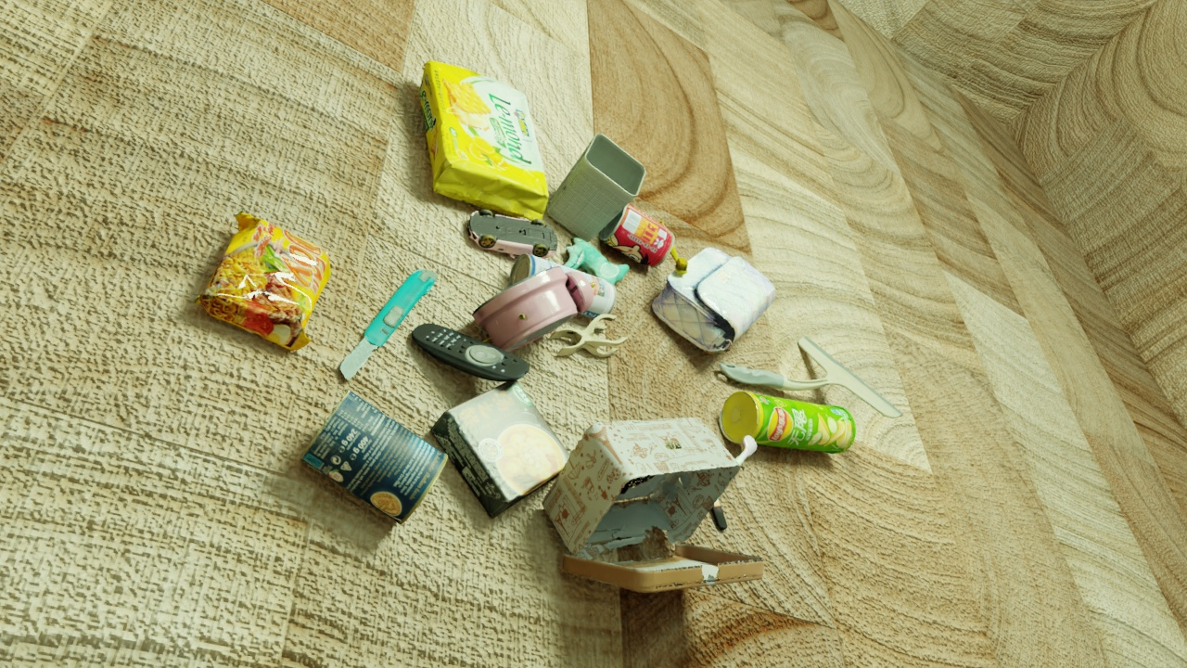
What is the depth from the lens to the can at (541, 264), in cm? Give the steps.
Edges: (513, 264), (613, 306)
Physical span parallel to the image plane ~ 13.9 cm
Apparent span = sqrt((613 - 513)**2 + (306 - 264)**2) = 108 px
Focal length ~ 850 px
Distance from the camera = focal length * physical span / apparent span = 850 * 13.9 / 108 = 109.4 cm
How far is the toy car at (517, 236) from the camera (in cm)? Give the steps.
Edges: (466, 225), (557, 245)
Physical span parallel to the image plane ~ 12.1 cm
Apparent span = sqrt((557 - 466)**2 + (245 - 225)**2) = 93 px
Distance from the camera = focal length * physical span / apparent span = 850 * 12.1 / 93 = 110.6 cm
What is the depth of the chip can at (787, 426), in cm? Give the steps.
Edges: (719, 415), (856, 429)
Physical span parallel to the image plane ~ 19.4 cm
Apparent span = sqrt((856 - 719)**2 + (429 - 415)**2) = 138 px
Distance from the camera = focal length * physical span / apparent span = 850 * 19.4 / 138 = 119.5 cm
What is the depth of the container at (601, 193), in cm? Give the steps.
Edges: (625, 151), (566, 229)
Physical span parallel to the image plane ~ 13.9 cm
Apparent span = sqrt((625 - 566)**2 + (229 - 151)**2) = 98 px
Distance from the camera = focal length * physical span / apparent span = 850 * 13.9 / 98 = 120.6 cm
